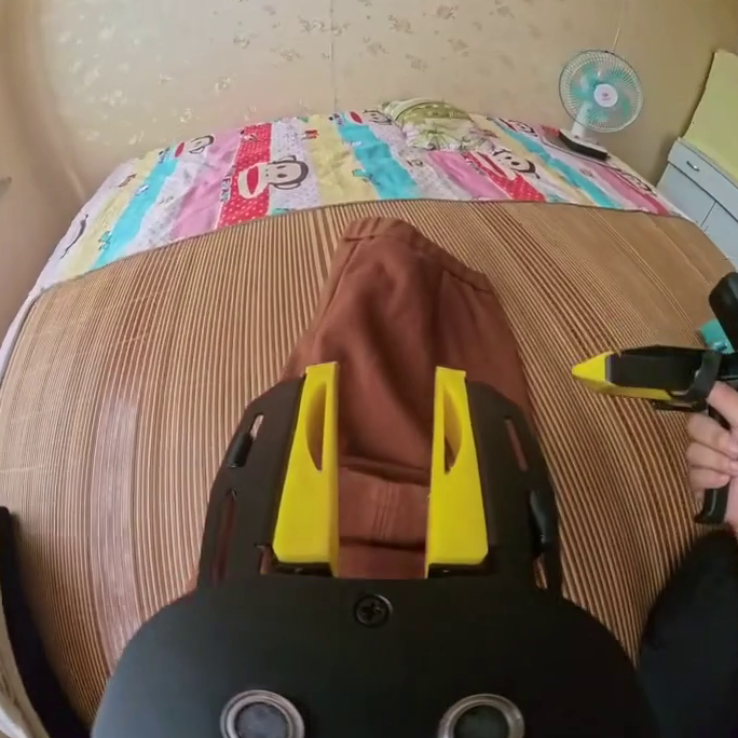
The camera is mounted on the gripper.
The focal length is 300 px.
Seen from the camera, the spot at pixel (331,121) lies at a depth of 88.5 cm.
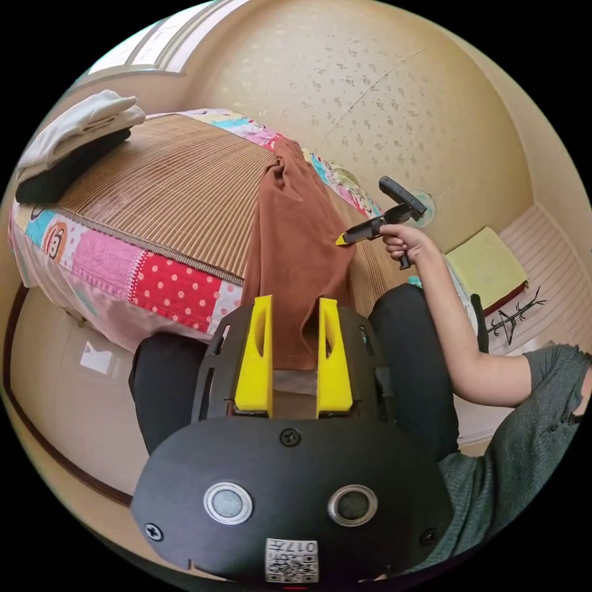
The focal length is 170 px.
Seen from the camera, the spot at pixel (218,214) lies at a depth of 26.8 cm.
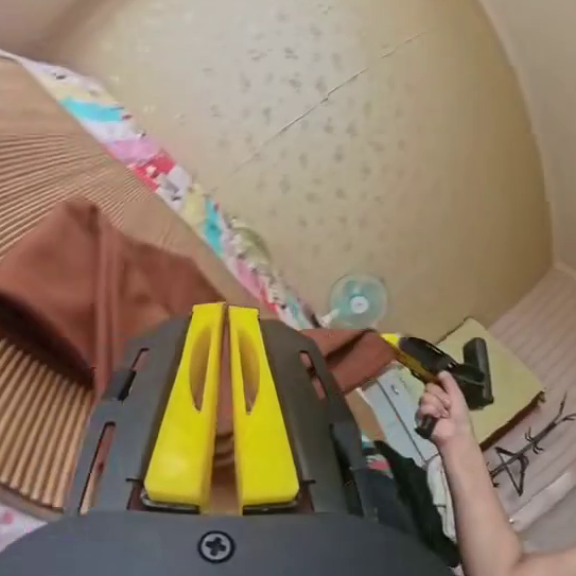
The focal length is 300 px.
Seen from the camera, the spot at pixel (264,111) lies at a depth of 149.5 cm.
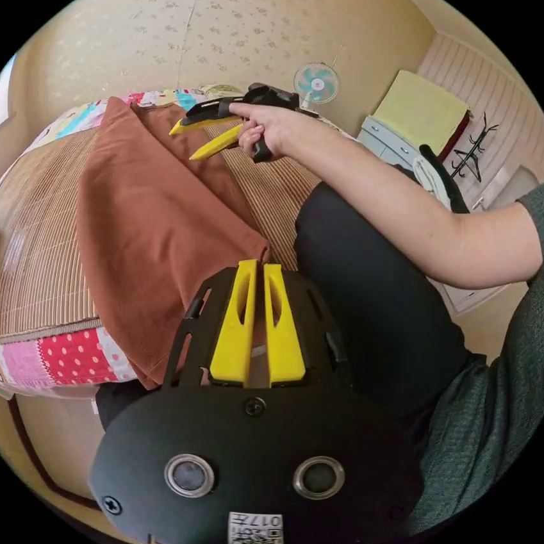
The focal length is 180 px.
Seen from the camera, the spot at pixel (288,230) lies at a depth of 34.7 cm.
